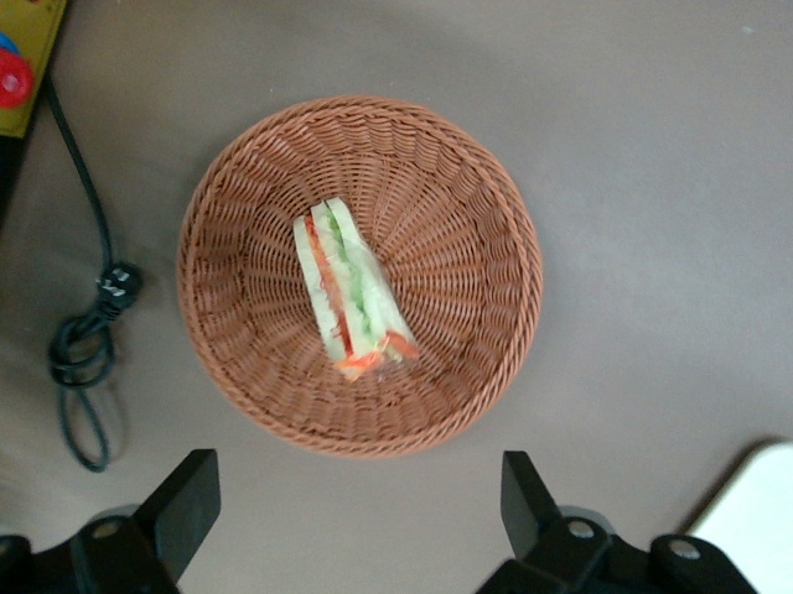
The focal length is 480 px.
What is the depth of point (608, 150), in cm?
39.5
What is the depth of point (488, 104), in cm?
39.5
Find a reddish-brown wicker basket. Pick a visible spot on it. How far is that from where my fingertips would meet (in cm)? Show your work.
Where the fingertips would meet: pixel (364, 457), depth ≈ 16.3 cm
Reddish-brown wicker basket: pixel (439, 210), depth ≈ 40.4 cm
Ahead = object depth - fingertip depth = 40.4 - 16.3 = 24.1 cm
Right of the fingertips ≈ 4.5 cm
Down from the fingertips ≈ -13.0 cm
Distance = √(ahead² + right² + down²) = √(24.1² + 4.5² + (-13.0)²) = 27.7 cm
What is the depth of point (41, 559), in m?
0.101
